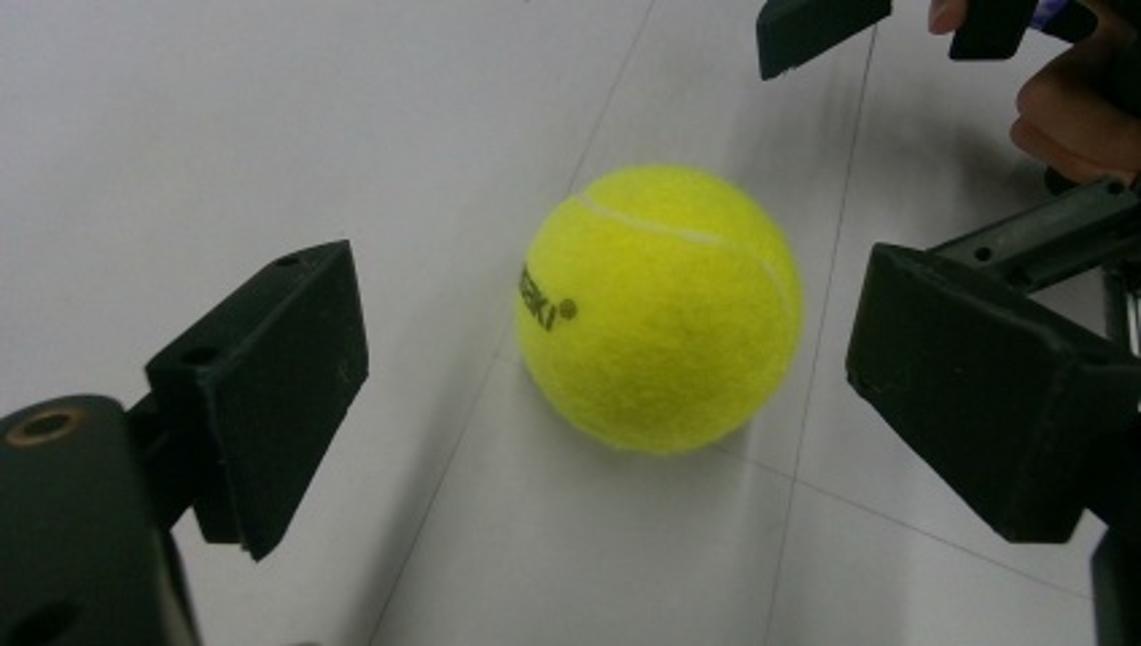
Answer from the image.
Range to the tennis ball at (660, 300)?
Maybe 0.112 meters.
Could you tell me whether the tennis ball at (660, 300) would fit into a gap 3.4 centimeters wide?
no
